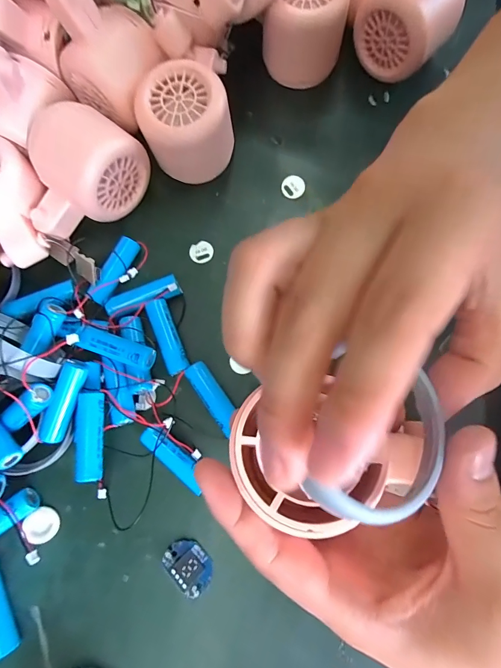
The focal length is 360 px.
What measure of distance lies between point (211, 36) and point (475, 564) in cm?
31.4

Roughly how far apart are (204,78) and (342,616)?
10.99 inches

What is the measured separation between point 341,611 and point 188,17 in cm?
32.1

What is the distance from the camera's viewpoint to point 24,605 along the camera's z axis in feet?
0.674

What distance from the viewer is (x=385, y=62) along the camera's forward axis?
0.263m

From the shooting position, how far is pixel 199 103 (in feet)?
0.715

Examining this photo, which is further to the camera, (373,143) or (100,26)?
(373,143)

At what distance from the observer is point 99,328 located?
0.223 metres

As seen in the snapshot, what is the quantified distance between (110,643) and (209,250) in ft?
0.800

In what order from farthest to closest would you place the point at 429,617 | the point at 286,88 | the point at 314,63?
the point at 286,88, the point at 314,63, the point at 429,617

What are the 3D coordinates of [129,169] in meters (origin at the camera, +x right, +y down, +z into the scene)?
(-0.078, -0.106, 0.231)

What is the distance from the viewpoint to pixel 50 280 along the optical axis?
0.257m

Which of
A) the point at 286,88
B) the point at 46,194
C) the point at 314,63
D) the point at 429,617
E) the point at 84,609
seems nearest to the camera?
the point at 429,617

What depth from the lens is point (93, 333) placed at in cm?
21.5

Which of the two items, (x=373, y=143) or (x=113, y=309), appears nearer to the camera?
(x=113, y=309)

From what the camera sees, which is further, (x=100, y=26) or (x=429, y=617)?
(x=100, y=26)

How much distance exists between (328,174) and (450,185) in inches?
7.59

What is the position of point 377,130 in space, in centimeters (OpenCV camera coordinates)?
(9.5, -15.2, 26.8)

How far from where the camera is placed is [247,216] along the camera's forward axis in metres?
0.259

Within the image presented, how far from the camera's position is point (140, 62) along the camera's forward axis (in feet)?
0.756

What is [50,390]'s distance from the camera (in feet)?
0.673

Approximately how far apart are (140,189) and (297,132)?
0.125 metres

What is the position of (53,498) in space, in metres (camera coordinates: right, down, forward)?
(-0.120, 0.100, 0.217)
